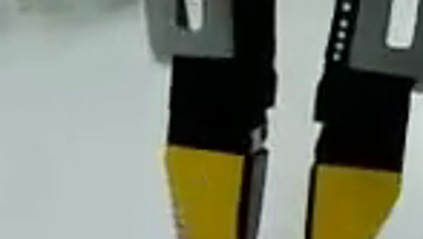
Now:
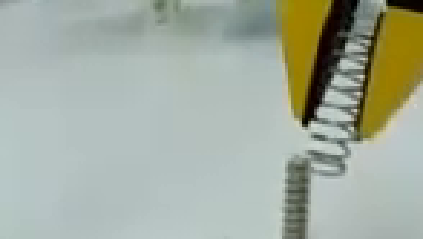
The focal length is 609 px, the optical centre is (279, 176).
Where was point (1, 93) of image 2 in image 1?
out of view
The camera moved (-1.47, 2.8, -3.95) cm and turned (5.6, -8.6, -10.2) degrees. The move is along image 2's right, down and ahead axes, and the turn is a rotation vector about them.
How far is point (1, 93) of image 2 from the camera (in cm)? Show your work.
Match in image 1: out of view, so can't triangulate
Depth by eye ≈ 61.7 cm
